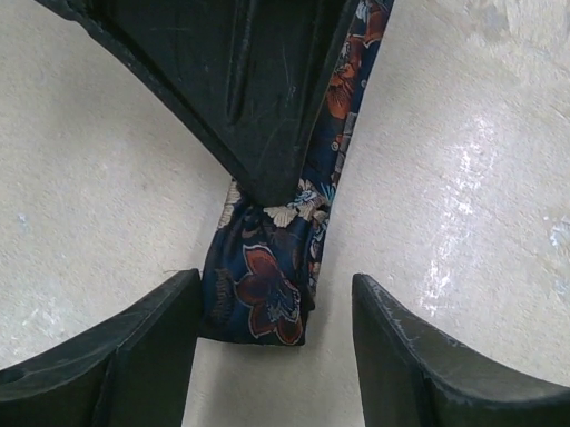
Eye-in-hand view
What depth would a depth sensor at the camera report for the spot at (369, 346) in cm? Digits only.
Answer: 11.4
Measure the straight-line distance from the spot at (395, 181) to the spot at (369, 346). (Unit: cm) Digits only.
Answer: 8.1
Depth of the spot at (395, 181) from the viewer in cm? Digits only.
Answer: 17.9
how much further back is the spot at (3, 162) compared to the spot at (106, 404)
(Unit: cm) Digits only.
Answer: 9.8
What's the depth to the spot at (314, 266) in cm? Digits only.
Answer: 15.7
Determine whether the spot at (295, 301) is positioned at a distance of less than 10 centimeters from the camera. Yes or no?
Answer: no
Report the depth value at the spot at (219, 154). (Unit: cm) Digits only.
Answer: 13.7
